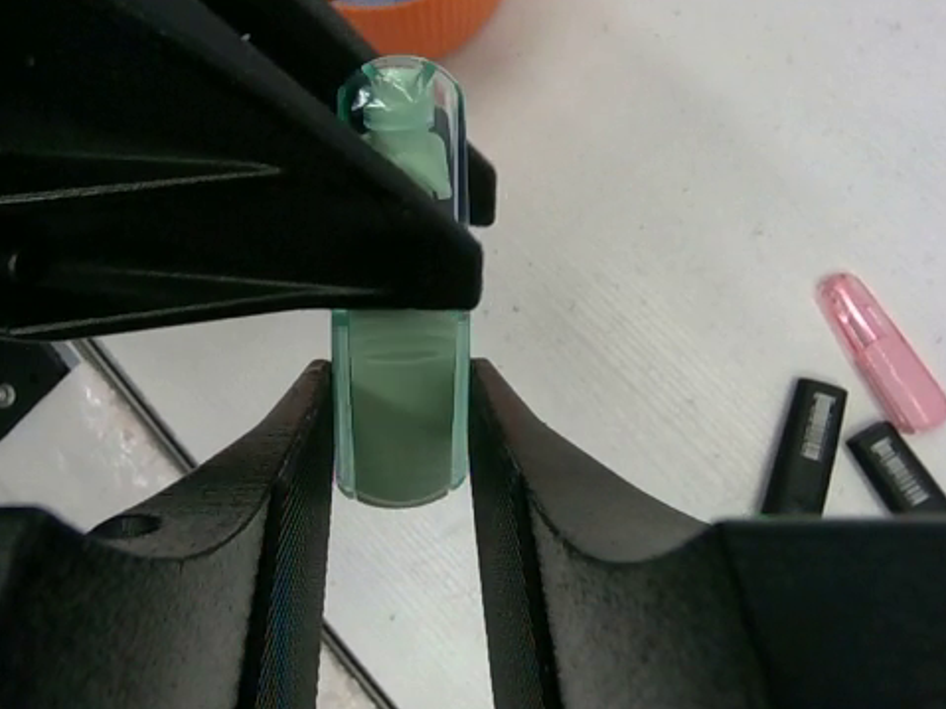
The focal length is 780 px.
How wide does the hand have to open to take the pink bar?

2.6cm

how big is the pink bar lengthwise

8.5cm

